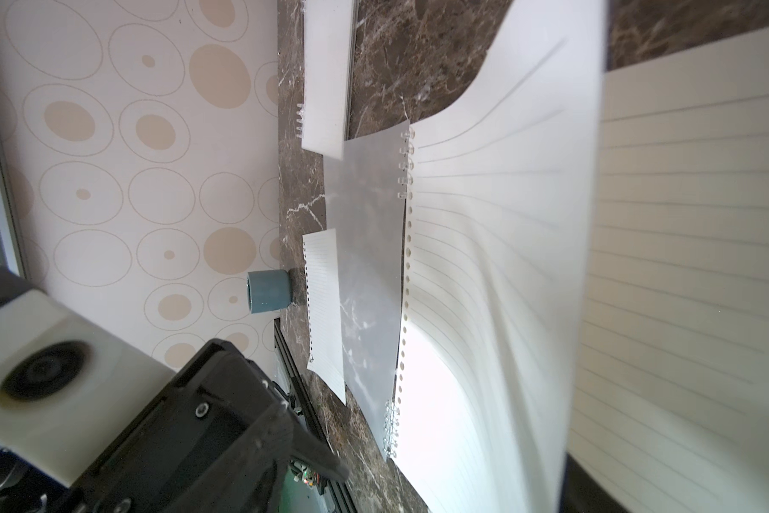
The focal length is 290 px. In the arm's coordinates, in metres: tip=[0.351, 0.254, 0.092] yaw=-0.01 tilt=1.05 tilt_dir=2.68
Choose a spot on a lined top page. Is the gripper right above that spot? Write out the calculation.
Lined top page: at (690, 412)
Where the gripper would land: (536, 362)
Error right in the image ≈ 0.052 m
Error up in the image ≈ 0.004 m
Image right, in the arm's axes = (cos(yaw), sin(yaw)) = (cos(-0.01), sin(-0.01)) = (1.000, -0.010)
Image up, in the arm's axes = (-sin(yaw), cos(yaw)) = (0.010, 1.000)
Move = error right × image right + error up × image up = 0.052 × (1.000, -0.010) + 0.004 × (0.010, 1.000) = (0.052, 0.003) m
Goal = tip + move = (0.351, 0.254) + (0.052, 0.003) = (0.403, 0.257) m
Length of the move = √(0.052² + 0.003²) = 0.052 m
Lined up (within 0.02 m)? 0.052 ≥ 0.02, so no
